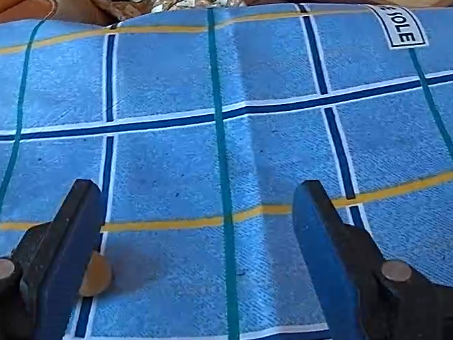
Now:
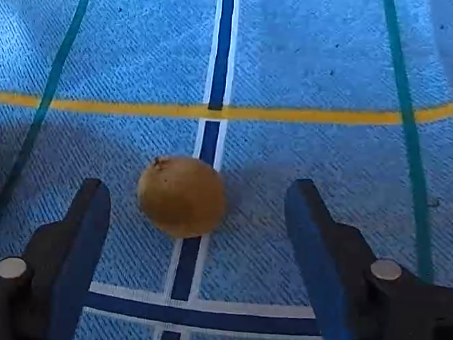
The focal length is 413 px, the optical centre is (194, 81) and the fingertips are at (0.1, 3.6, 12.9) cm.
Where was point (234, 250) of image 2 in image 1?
[112, 307]
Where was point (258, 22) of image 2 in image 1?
[128, 163]
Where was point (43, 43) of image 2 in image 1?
out of view
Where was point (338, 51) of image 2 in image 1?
[183, 179]
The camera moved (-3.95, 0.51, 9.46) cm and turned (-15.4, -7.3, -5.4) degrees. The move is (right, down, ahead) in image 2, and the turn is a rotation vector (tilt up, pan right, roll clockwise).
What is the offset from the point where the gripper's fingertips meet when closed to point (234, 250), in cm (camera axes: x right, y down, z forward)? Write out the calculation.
Match in image 1: (112, 307)
Lens distortion: too large to triangulate
Depth ~ 12.6 cm
Right of the camera ~ 1.3 cm
Down from the camera ~ 5.5 cm
Offset = (right, down, depth) - fingertips = (1.3, 5.5, 12.6) - (0.1, 3.6, 12.9) = (1.2, 1.9, -0.3) cm
Between the fingers? maybe
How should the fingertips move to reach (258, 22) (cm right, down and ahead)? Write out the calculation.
Match in image 1: (128, 163)
Lens distortion: small
Without the rotation = (128, 163) rotated by (15.4, 7.3, 5.4) degrees = (180, 47)
Disparity in x = 180 - 258 = -78 px
Pixels from centre = 180 - 194 = -14 px
Depth = (focal length * move right - pixels from centre * move ahead) / disparity = (413 * (-3.95) - (-14) * 9.46) / (-78) = (-1631.35 - (-132.44)) / (-78) = -1498.91 / (-78) = 19.2 cm
Right of the camera = (x - centre x) * depth / focal length = (258 - 194) * 19.2 / 413 = 3.0 cm
Down from the camera = (y - centre y) * depth / focal length = (22 - 81) * 19.2 / 413 = -2.7 cm
Offset = (right, down, depth) - fingertips = (3.0, -2.7, 19.2) - (0.1, 3.6, 12.9) = (2.9, -6.3, 6.3) cm
Between the fingers? no
